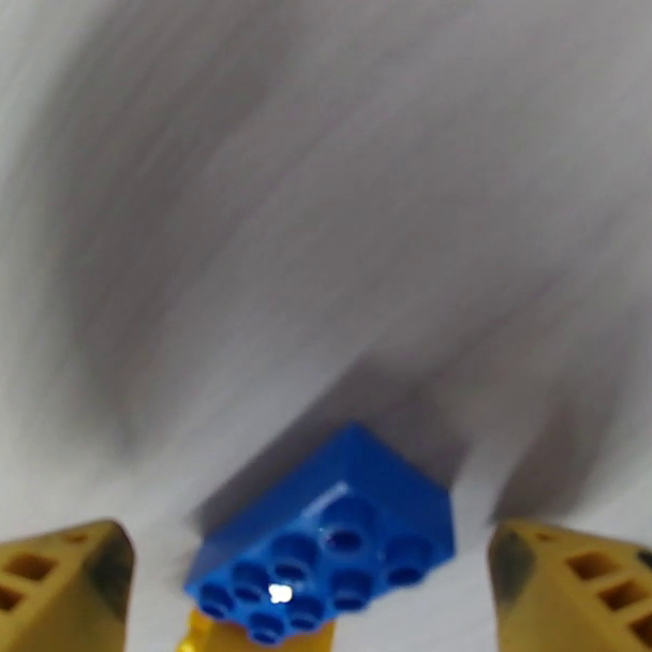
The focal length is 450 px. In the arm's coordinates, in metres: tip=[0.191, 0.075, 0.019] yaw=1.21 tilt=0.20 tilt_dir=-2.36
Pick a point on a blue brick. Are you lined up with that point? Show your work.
Blue brick: pixel (326, 536)
Where the gripper would land: (325, 552)
Offset right in the image ≈ 0.002 m
Offset up in the image ≈ 0.020 m
Image right, in the arm's axes = (cos(yaw), sin(yaw)) = (cos(1.21), sin(1.21)) = (0.353, 0.936)
Image up, in the arm's axes = (-sin(yaw), cos(yaw)) = (-0.936, 0.353)
Move = offset right × image right + offset up × image up = 0.002 × (0.353, 0.936) + 0.020 × (-0.936, 0.353) = (-0.018, 0.009) m
New position = tip + move = (0.191, 0.075) + (-0.018, 0.009) = (0.173, 0.084) m
Distance to move = √((-0.018)² + 0.009²) = 0.02012 m
Lined up (within 0.02 m)? 0.02012 ≥ 0.02, so no
